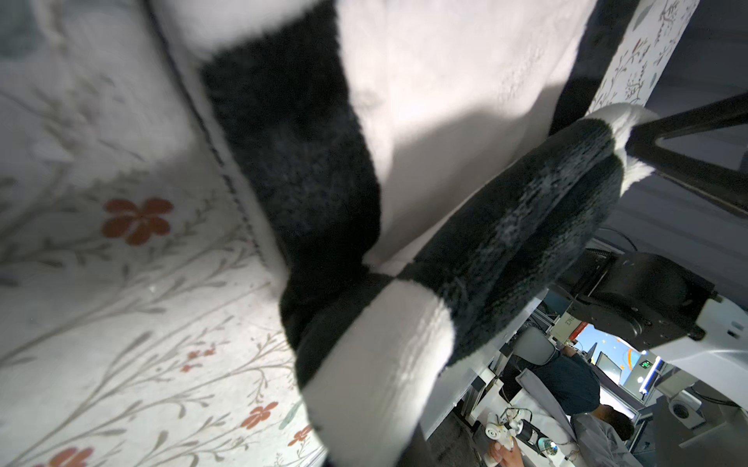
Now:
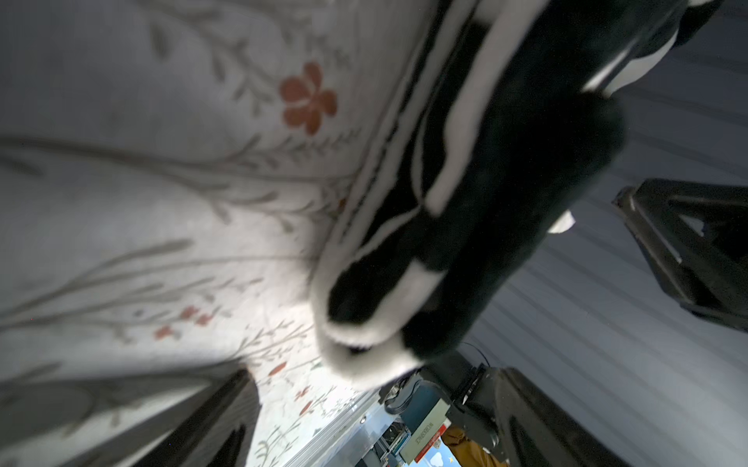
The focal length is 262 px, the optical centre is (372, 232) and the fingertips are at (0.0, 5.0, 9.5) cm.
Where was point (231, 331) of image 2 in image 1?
[241, 346]
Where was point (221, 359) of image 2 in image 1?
[250, 359]
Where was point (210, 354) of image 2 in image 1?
[237, 361]
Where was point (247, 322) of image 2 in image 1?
[248, 337]
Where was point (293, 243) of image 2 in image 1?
[235, 287]
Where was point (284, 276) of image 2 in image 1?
[252, 305]
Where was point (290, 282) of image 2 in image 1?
[262, 304]
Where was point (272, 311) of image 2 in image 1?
[265, 323]
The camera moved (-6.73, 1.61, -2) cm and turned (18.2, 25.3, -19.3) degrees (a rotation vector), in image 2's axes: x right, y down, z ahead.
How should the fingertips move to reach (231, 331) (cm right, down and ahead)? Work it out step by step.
In image 1: (241, 346)
Lens distortion: small
With the camera's turn undone = (241, 346) rotated by (-18.2, -25.3, 19.3) degrees = (-133, 447)
Shift in x = -133 - 231 = -364 px
Pixels from centre = -133 - 372 = -505 px
Depth = (focal length * move right - pixels from centre * move ahead) / shift = (262 * (-6.73) - (-505) * (-2)) / (-364) = (-1763.26 - 1010) / (-364) = -2773.26 / (-364) = 7.6 cm
Right of the camera: about -4.1 cm
Down from the camera: about 2.7 cm
Offset = (right, down, depth) - fingertips = (-4.1, 2.7, 7.6) - (0.0, 5.0, 9.5) = (-4.1, -2.3, -1.9) cm
Would the fingertips close on that exact spot? no
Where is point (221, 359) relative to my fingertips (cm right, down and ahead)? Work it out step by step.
In image 1: (250, 359)
Lens distortion: small
With the camera's turn undone = (250, 359) rotated by (-18.2, -25.3, 19.3) degrees = (-130, 479)
Shift in x = -130 - 221 = -351 px
Pixels from centre = -130 - 372 = -502 px
Depth = (focal length * move right - pixels from centre * move ahead) / shift = (262 * (-6.73) - (-502) * (-2)) / (-351) = (-1763.26 - 1004) / (-351) = -2767.26 / (-351) = 7.9 cm
Right of the camera: about -4.6 cm
Down from the camera: about 3.6 cm
Offset = (right, down, depth) - fingertips = (-4.6, 3.6, 7.9) - (0.0, 5.0, 9.5) = (-4.6, -1.4, -1.6) cm
Would the fingertips close on that exact spot? no
